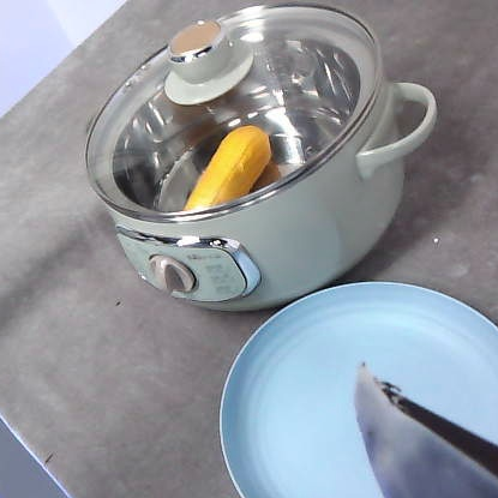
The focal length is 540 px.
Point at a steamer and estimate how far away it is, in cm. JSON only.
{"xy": [319, 229], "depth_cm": 37.7}
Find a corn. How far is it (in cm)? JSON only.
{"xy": [226, 168], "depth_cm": 45.8}
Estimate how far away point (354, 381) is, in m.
0.391
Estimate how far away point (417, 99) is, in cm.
36.4
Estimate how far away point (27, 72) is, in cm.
158.8
